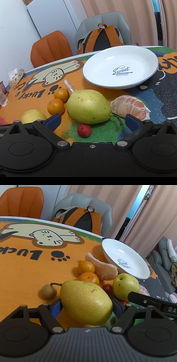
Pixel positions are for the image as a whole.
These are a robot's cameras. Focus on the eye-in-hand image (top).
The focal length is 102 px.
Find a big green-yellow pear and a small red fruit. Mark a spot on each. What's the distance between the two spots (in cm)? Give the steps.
Big green-yellow pear: at (88, 106), depth: about 15.9 cm
Small red fruit: at (84, 130), depth: about 16.8 cm
Offset in the image plane: about 4.4 cm
Depth offset = 16.8 - 15.9 = 0.9 cm
Total distance = sqrt(offset in the image plane^2 + depth offset^2) = sqrt(4.4^2 + 0.9^2) = 4.5 cm
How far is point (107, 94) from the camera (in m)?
0.24
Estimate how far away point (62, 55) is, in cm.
104.0
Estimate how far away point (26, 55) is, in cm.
90.6
